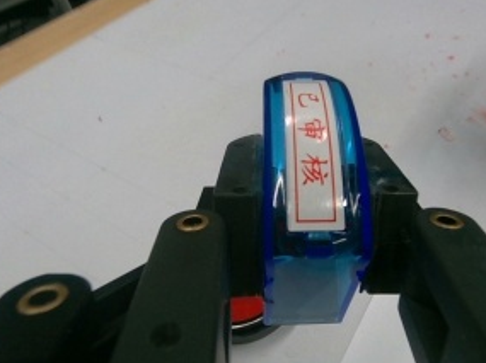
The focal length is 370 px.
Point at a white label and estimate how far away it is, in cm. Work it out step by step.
Pixel: (314, 196)
Opposite edges: (287, 156), (338, 155)
Apparent size = sqrt((338 - 287)**2 + (156 - 155)**2) = 51 px
Physical size ~ 1.1 cm
Depth = focal length * physical size / apparent size = 370 * 1.1 / 51 = 8.0 cm
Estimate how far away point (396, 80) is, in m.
0.309
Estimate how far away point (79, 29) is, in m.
0.391
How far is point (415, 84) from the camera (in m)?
0.305
